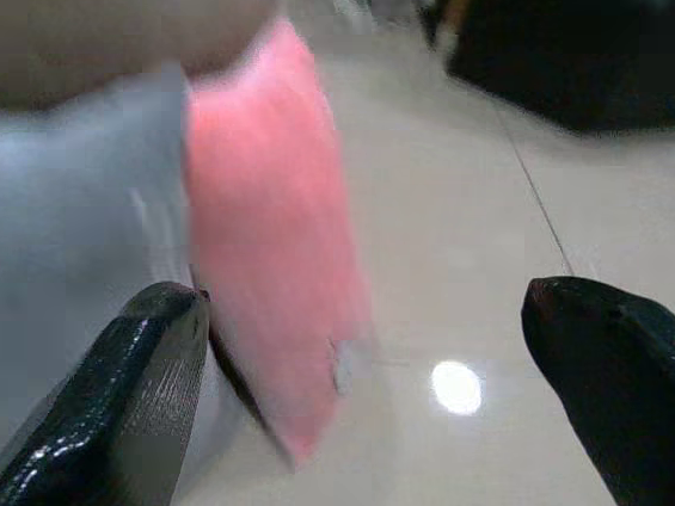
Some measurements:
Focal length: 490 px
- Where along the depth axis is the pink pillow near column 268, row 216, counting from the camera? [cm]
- The pink pillow near column 268, row 216 sits about 37.7 cm away.
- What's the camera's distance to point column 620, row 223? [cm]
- Point column 620, row 223 sits about 88.4 cm away.
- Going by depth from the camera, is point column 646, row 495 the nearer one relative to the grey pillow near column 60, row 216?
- Yes.
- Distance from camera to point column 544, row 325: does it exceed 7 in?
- No.
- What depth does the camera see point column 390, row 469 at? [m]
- Estimated at 0.516 m.
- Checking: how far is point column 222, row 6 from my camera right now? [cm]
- Roughly 43.5 cm from the viewpoint.
